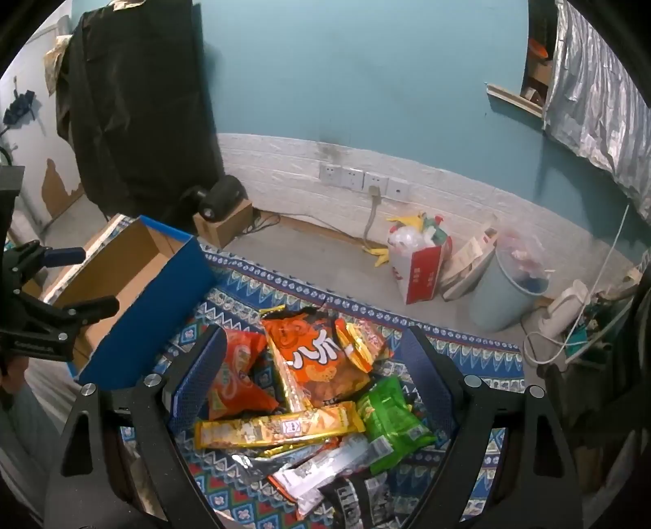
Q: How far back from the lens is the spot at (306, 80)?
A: 66.4 centimetres
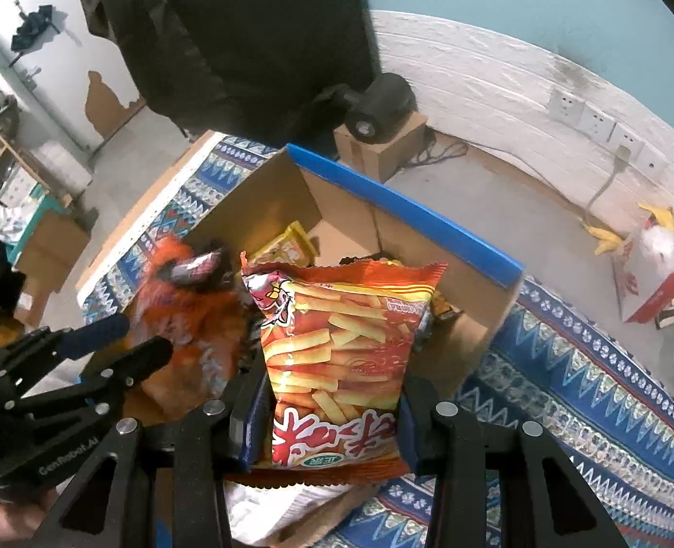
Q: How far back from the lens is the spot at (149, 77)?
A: 48.1 centimetres
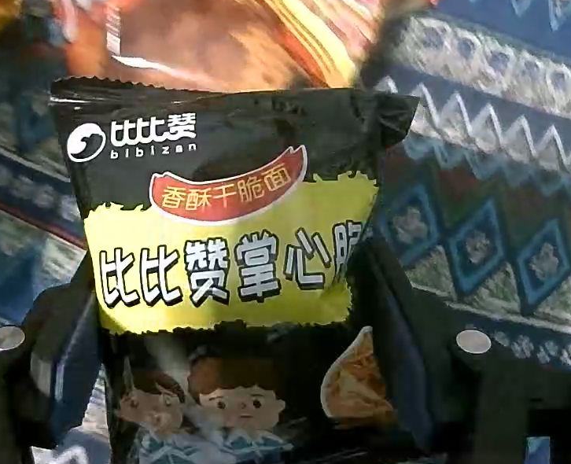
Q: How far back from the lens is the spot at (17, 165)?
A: 20.4 centimetres
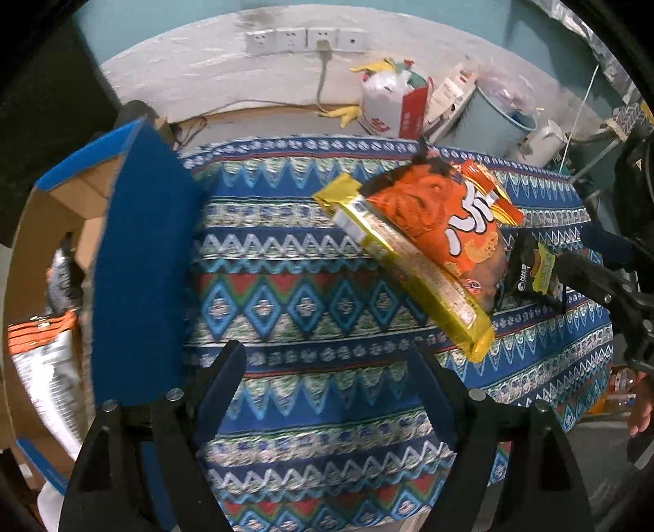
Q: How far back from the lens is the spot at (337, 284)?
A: 22.1 centimetres
